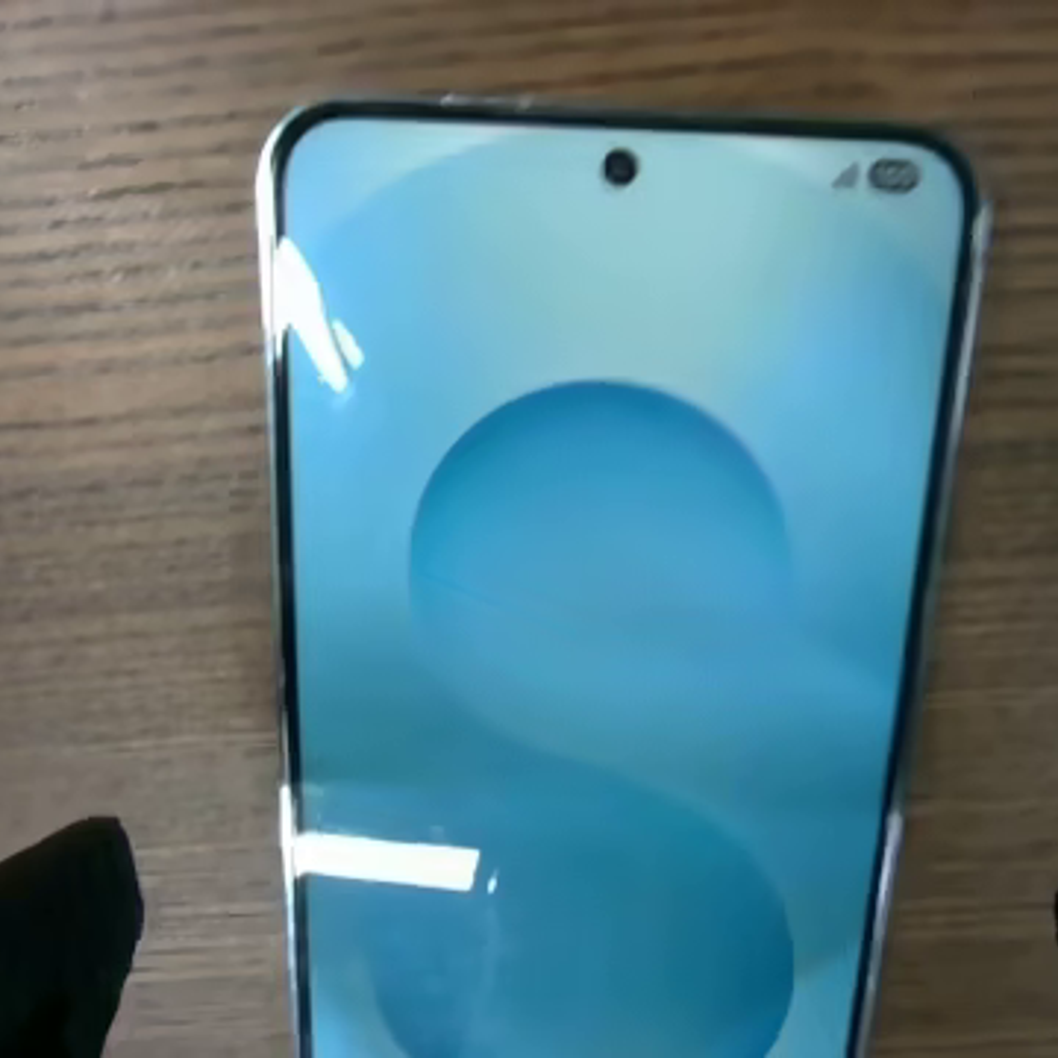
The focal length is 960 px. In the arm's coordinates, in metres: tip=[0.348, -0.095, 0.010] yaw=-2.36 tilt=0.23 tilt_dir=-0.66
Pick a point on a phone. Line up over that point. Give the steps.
Phone: pixel (621, 559)
Where the gripper would land: (602, 795)
Error right in the picture ~ 0.001 m
Error up in the picture ~ 0.028 m
Picture right, in the arm's axes = (cos(yaw), sin(yaw)) = (cos(-2.36), sin(-2.36)) = (-0.710, -0.704)
Picture up, in the arm's axes = (-sin(yaw), cos(yaw)) = (0.704, -0.710)
Move = error right * picture right + error up * picture up = 0.001 * (-0.710, -0.704) + 0.028 * (0.704, -0.710) = (0.019, -0.021) m
Target = tip + move = (0.348, -0.095) + (0.019, -0.021) = (0.367, -0.116) m
Length of the move = sqrt(0.019**2 + (-0.021)**2) = 0.028 m
Lined up to begin with (within 0.02 m)? 0.028 >= 0.02, so no
